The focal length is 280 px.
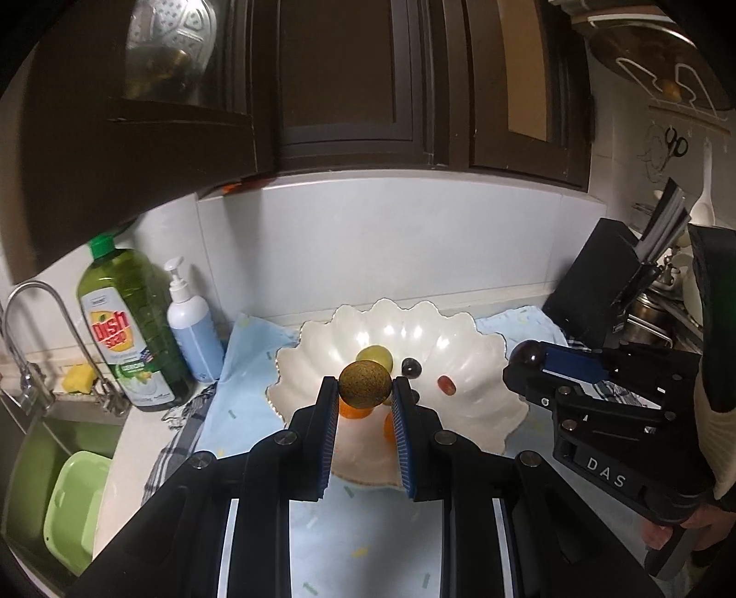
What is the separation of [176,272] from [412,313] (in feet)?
1.07

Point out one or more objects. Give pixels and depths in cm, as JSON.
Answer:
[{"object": "white scalloped bowl", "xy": [479, 350], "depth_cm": 34.5}, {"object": "green dish soap bottle", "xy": [129, 331], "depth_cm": 24.4}, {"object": "brown kiwi", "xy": [365, 384], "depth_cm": 11.5}, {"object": "black knife block", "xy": [598, 285], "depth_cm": 33.6}, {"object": "pump bottle", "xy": [193, 331], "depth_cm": 30.7}, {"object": "red grape", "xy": [446, 384], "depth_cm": 33.7}]

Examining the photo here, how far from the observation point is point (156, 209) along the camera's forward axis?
0.920ft

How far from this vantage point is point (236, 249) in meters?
0.34

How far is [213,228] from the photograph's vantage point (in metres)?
0.32

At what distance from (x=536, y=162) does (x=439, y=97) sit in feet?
0.74

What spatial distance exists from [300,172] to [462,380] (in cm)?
35.9

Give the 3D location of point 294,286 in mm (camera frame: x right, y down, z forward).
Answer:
(-99, -37, 387)

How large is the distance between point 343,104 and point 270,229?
0.27 m

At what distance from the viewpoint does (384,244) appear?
15.10 inches

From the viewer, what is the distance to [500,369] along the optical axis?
1.006 ft

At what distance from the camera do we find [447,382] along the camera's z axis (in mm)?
338

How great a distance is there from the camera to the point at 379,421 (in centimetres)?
30.6

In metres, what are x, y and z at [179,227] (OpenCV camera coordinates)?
(-0.244, -0.112, 0.303)

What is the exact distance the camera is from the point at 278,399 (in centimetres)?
27.0

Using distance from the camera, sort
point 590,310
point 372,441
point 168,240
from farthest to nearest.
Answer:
point 590,310 > point 168,240 > point 372,441

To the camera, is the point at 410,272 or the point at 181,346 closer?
the point at 181,346

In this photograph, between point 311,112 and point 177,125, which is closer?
point 177,125
